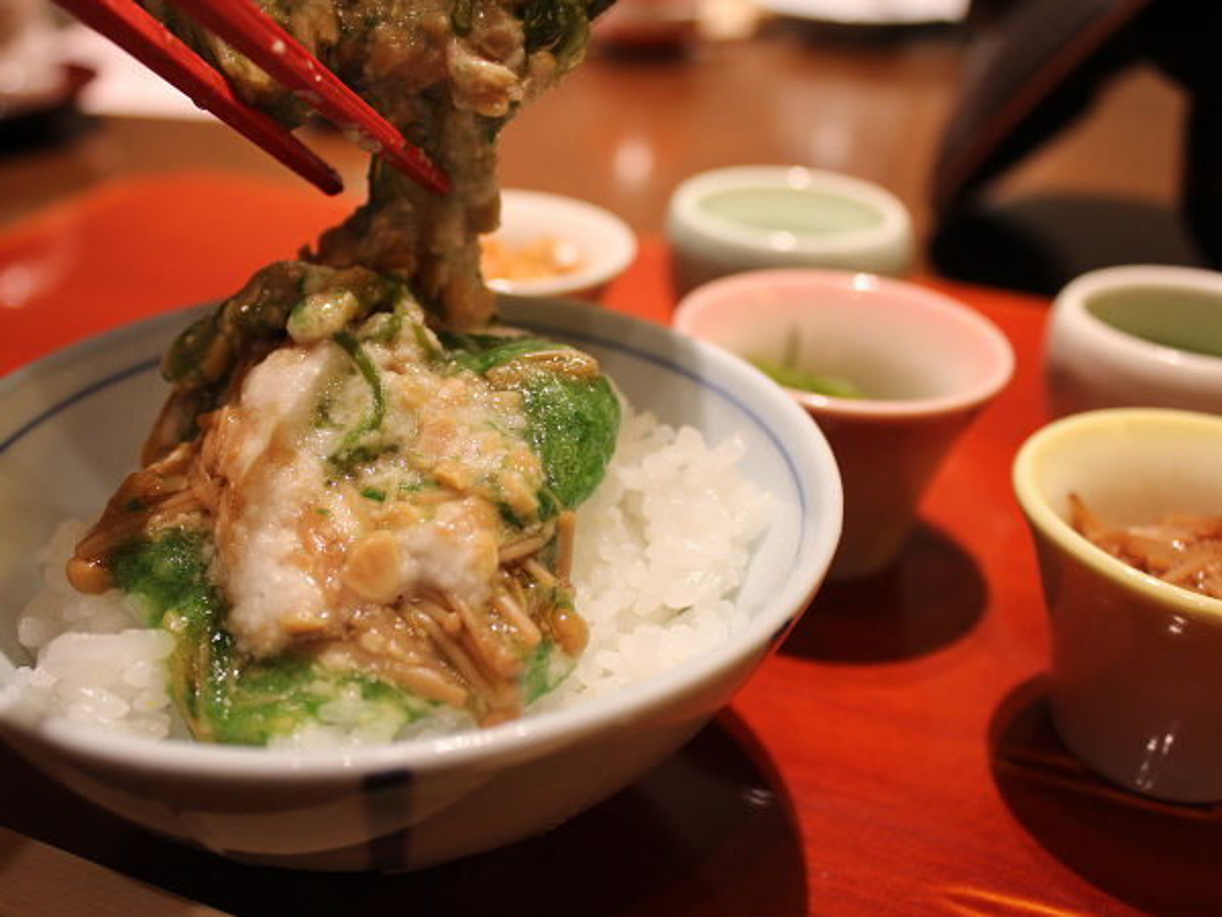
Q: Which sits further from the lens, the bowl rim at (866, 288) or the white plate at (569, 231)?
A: the white plate
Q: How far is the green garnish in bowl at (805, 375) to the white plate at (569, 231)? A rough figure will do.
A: about 0.09 meters
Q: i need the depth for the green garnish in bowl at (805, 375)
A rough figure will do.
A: about 0.29 meters
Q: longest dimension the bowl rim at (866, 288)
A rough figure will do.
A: about 0.07 meters
